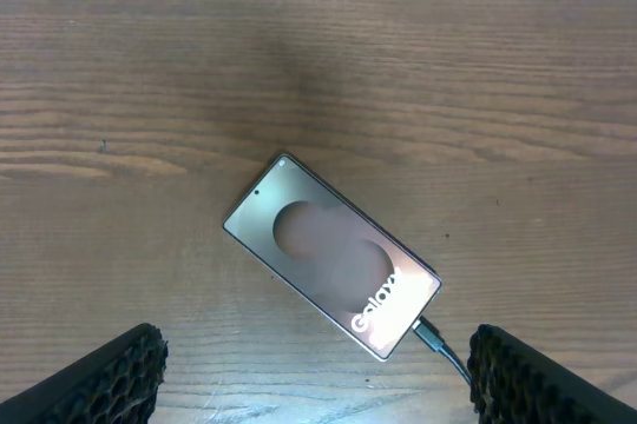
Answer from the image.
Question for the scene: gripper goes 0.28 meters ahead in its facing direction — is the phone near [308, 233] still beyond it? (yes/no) No.
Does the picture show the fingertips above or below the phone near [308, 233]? Below.
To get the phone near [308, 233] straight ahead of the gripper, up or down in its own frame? Down.
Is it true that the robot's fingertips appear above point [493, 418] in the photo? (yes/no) Yes.
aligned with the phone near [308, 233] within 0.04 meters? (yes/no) No.
